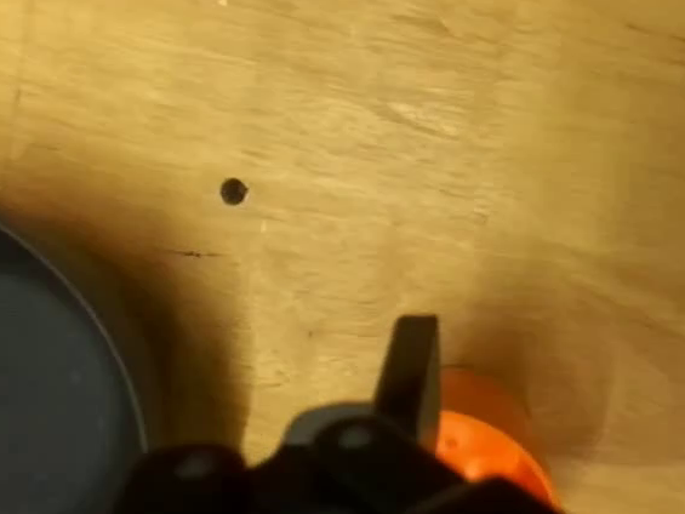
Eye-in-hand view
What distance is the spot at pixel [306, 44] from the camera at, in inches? Roughly 12.5 inches
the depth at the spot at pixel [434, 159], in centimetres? Roughly 31.1 centimetres
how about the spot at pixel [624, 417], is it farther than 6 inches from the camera Yes
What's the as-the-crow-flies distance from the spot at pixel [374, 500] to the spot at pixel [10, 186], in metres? Roughly 0.276 metres
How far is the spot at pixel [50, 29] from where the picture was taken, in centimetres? Roughly 33.6 centimetres
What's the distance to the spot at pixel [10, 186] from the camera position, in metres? Roughly 0.347 metres
